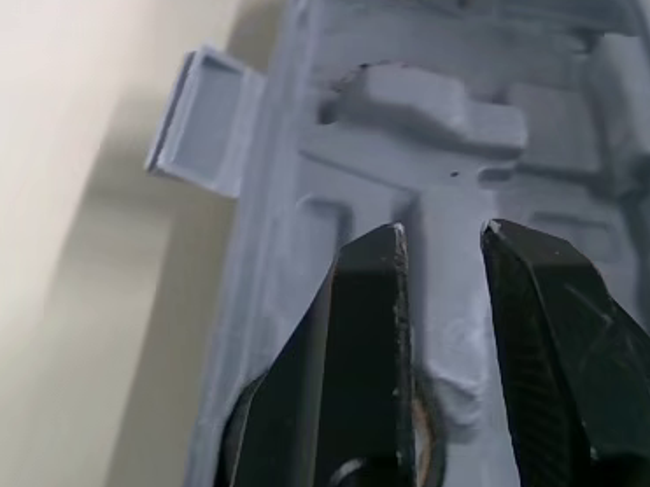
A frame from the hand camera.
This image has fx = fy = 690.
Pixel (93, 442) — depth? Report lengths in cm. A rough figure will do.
15 centimeters
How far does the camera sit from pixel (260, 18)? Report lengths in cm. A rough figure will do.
22 centimeters
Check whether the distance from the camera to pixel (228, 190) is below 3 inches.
No
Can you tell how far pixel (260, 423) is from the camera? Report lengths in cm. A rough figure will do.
7 centimeters
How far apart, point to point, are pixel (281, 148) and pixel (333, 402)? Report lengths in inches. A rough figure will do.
4 inches
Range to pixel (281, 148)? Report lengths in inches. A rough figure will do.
7 inches
